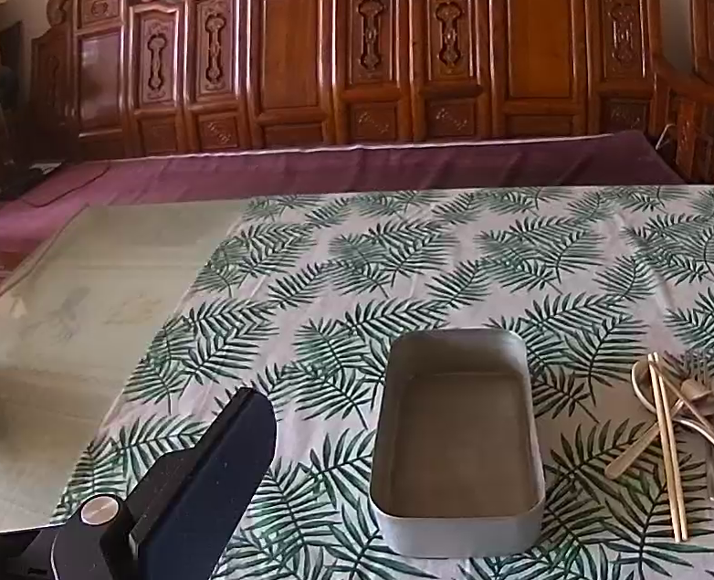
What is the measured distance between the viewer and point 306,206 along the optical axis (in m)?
0.922

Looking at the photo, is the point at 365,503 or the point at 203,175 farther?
the point at 203,175

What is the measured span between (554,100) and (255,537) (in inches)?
53.33

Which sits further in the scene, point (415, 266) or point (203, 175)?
point (203, 175)

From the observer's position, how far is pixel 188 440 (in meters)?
0.510

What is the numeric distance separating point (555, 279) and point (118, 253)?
0.677 m

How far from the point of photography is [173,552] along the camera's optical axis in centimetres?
8.3

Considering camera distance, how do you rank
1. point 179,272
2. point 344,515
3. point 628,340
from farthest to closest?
1. point 179,272
2. point 628,340
3. point 344,515

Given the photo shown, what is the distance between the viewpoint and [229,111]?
160.2cm

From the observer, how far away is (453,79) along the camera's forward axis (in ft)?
4.708

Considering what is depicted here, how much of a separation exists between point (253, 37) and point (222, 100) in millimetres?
205

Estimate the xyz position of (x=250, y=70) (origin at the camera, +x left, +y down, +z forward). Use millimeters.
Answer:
(338, -625, 1553)

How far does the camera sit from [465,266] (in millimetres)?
709

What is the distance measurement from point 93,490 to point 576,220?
28.09 inches

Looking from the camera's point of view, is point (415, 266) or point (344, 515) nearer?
point (344, 515)

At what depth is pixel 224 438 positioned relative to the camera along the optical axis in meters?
0.107

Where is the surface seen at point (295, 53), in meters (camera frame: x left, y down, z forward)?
(0.202, -0.662, 1.509)

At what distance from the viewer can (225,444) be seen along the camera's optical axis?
0.106 meters

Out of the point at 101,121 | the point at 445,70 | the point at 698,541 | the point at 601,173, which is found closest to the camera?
the point at 698,541

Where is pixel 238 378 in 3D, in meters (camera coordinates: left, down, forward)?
(0.127, 0.093, 0.580)

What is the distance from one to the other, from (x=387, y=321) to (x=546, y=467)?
259 mm

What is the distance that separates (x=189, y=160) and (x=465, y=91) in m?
0.821

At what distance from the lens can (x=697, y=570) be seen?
0.312m
